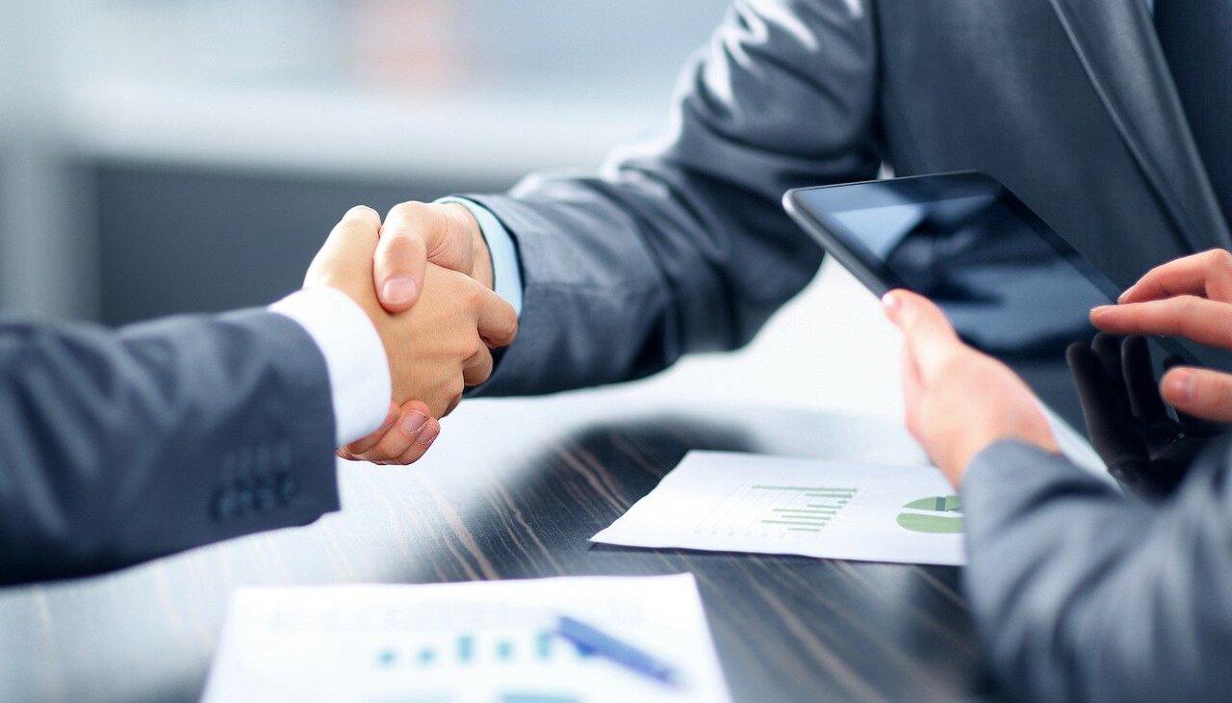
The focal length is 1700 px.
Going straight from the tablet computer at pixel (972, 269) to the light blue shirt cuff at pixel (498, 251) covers thirty-four centimetres.
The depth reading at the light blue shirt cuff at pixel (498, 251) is one hundred ten centimetres.
